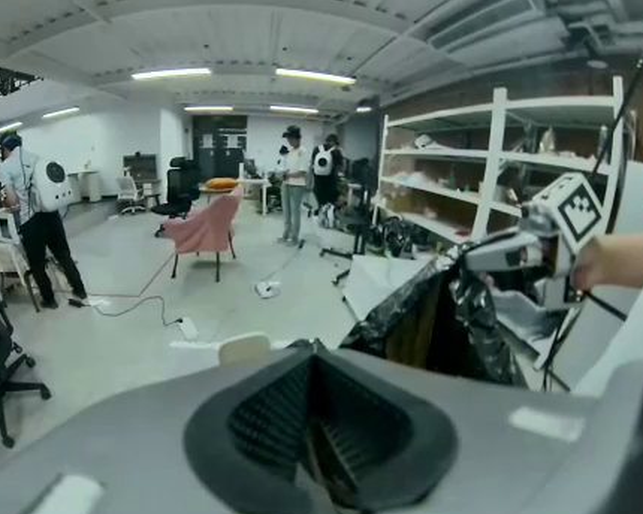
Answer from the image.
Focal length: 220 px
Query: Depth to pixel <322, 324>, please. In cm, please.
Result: The camera is 173.7 cm from pixel <322, 324>.
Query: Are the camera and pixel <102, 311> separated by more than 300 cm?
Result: no
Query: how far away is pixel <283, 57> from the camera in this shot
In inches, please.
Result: Depth: 116.1 in.
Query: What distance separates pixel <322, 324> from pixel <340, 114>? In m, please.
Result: I'd say 5.152 m.
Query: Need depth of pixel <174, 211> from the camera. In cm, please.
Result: About 293.1 cm.
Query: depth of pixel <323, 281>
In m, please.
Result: That's 2.363 m.
